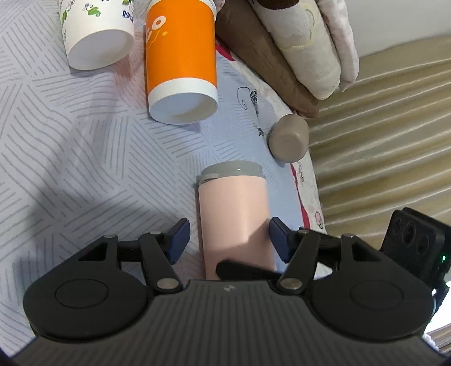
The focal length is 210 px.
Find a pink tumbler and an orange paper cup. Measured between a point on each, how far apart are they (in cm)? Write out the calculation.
Pink tumbler: pixel (235, 213), depth: about 15.4 cm
Orange paper cup: pixel (180, 62), depth: about 14.5 cm
Difference across the image: about 12.5 cm
Depth difference = 15.4 - 14.5 = 0.9 cm
Straight-line distance = sqrt(difference across the image^2 + depth difference^2) = sqrt(12.5^2 + 0.9^2) = 12.5 cm
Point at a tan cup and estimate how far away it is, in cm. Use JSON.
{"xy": [288, 138], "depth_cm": 36.3}
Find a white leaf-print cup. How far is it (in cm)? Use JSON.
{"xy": [97, 30], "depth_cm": 8.7}
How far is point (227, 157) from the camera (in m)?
0.261
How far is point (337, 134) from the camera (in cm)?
108.6
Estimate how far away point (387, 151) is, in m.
0.860
